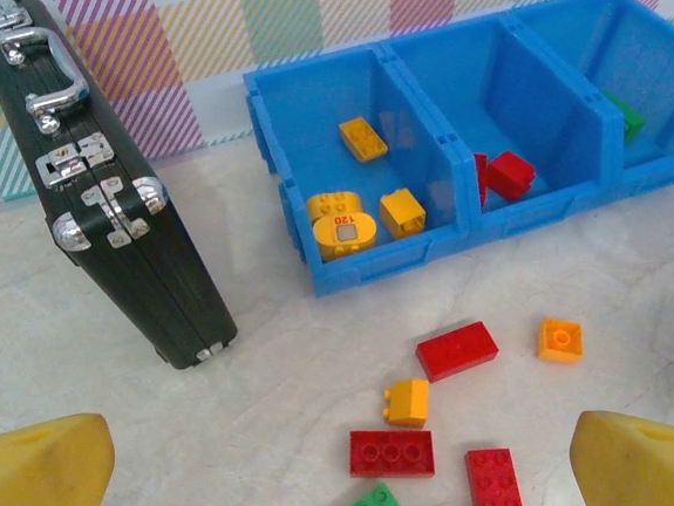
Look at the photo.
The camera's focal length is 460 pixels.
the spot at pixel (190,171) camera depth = 22.5 in
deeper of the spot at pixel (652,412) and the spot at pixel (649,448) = The spot at pixel (652,412)
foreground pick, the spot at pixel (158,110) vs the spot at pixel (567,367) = The spot at pixel (567,367)
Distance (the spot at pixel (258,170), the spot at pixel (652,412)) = 18.4 in
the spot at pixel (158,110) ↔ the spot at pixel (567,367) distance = 20.7 in
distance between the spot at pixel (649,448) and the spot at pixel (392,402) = 12.5 in
